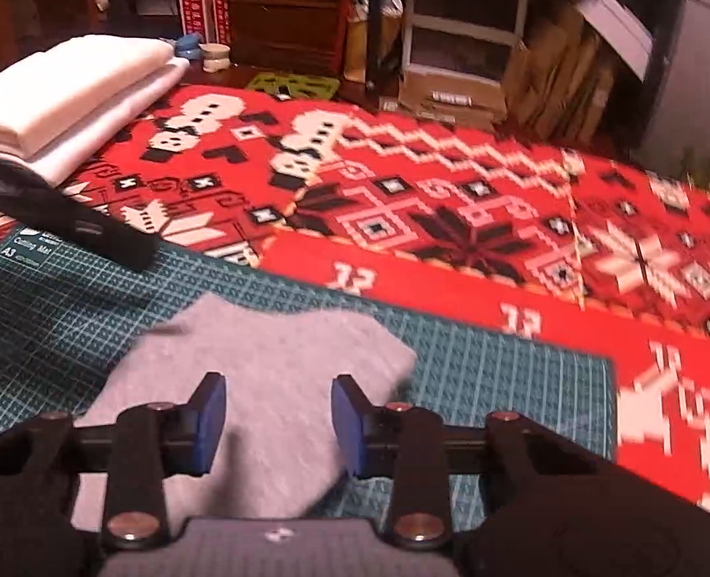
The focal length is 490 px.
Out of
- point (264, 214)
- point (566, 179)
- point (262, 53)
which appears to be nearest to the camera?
point (264, 214)

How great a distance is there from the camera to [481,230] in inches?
14.28

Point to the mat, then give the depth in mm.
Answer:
(492, 379), 269 mm

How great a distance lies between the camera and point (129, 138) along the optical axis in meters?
0.431

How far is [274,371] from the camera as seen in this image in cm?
22.0

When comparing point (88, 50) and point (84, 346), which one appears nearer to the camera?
point (84, 346)

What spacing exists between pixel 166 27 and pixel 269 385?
7.691 feet

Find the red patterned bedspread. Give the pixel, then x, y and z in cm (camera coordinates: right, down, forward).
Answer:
(492, 201), at (11.6, -7.1, 39.1)

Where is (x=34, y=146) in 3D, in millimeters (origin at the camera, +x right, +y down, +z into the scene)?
(-270, -122, 337)

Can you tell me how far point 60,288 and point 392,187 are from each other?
26.8 centimetres

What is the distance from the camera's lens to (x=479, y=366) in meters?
0.275

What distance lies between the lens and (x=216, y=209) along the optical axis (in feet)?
1.187

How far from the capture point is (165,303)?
290 millimetres

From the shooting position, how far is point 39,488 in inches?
2.15

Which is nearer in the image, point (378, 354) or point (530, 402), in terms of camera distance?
point (378, 354)

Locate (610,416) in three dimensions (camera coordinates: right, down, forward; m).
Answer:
(0.153, 0.075, 0.253)

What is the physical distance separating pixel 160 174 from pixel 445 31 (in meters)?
1.629

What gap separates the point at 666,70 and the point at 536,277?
4.378 ft

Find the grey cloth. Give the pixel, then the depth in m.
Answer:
(276, 359), 0.226 m

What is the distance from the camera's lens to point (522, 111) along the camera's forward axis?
5.078 feet
